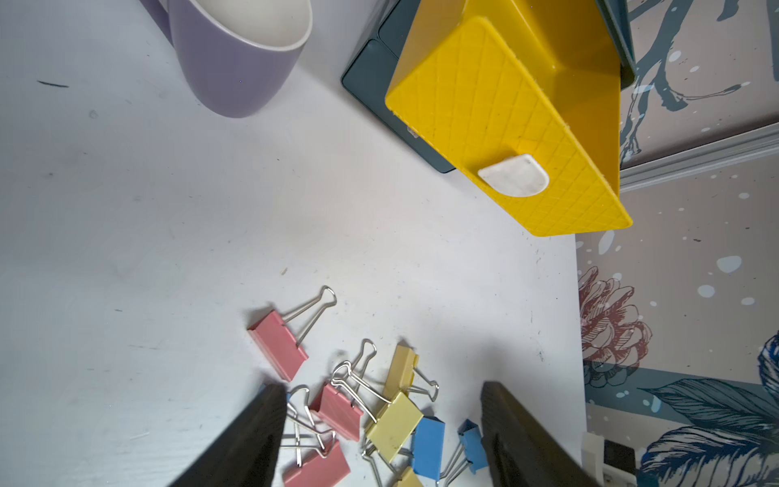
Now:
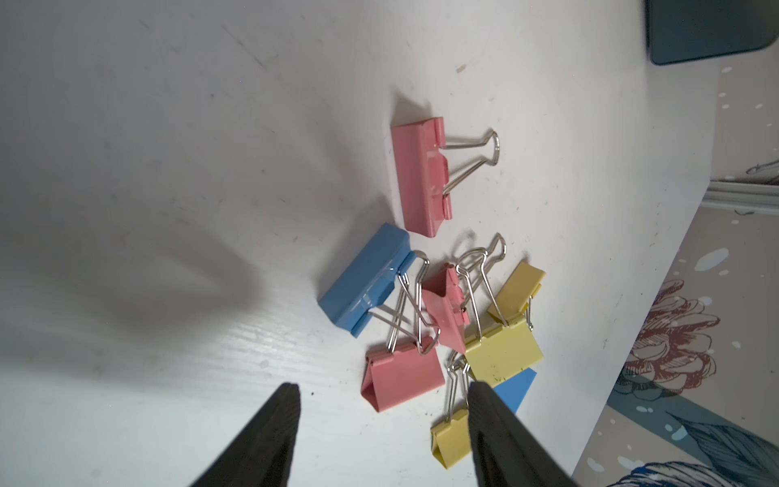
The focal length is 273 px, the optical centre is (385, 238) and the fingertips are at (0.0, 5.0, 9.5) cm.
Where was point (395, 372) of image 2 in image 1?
[307, 479]
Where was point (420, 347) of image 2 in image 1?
[322, 452]
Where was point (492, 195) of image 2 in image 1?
[345, 319]
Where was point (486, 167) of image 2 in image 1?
[329, 308]
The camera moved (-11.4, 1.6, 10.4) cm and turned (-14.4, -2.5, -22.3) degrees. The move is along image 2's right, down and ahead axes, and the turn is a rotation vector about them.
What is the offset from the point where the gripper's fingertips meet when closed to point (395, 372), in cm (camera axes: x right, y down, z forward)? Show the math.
Same point in image 1: (307, 479)
Lens distortion: small
Corrected for the turn = (307, 479) rotated by (14.4, 2.5, 22.3) degrees = (270, 341)
Disparity in x = 270 - 395 = -125 px
Pixels from centre = 270 - 385 = -115 px
Depth = (focal length * move right - pixels from centre * move ahead) / disparity = (273 * (-11.4) - (-115) * 10.4) / (-125) = (-3112.2 - (-1196)) / (-125) = -1916.2 / (-125) = 15.3 cm
Right of the camera: about 0.6 cm
Down from the camera: about 7.0 cm
From the fingertips = (right, down, depth) - fingertips = (0.6, 7.0, 15.3) - (0.0, 5.0, 9.5) = (0.6, 2.0, 5.8) cm
Would the fingertips close on that exact spot? no
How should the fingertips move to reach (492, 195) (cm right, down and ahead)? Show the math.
Same point in image 1: (345, 319)
Lens distortion: small
Corrected for the turn = (345, 319) rotated by (14.4, 2.5, 22.3) degrees = (344, 232)
Disparity in x = 344 - 492 = -148 px
Pixels from centre = 344 - 385 = -41 px
Depth = (focal length * move right - pixels from centre * move ahead) / disparity = (273 * (-11.4) - (-41) * 10.4) / (-148) = (-3112.2 - (-426.4)) / (-148) = -2685.8 / (-148) = 18.1 cm
Right of the camera: about 7.1 cm
Down from the camera: about -2.7 cm
From the fingertips = (right, down, depth) - fingertips = (7.1, -2.7, 18.1) - (0.0, 5.0, 9.5) = (7.1, -7.7, 8.6) cm
Would the fingertips close on that exact spot? no
